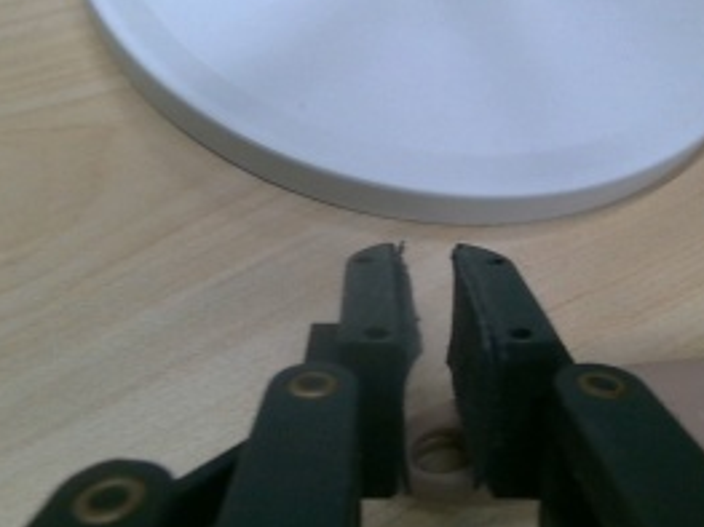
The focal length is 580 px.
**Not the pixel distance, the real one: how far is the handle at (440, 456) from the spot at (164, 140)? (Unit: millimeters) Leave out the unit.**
99

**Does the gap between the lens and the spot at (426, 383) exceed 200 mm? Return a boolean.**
False

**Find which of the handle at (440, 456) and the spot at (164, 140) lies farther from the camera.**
spot at (164, 140)

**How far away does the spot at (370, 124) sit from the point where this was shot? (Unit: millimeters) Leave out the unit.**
138

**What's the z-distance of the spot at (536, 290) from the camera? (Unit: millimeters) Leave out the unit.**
135

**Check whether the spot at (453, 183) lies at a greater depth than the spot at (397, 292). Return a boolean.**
True

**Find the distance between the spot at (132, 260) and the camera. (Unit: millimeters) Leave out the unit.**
130

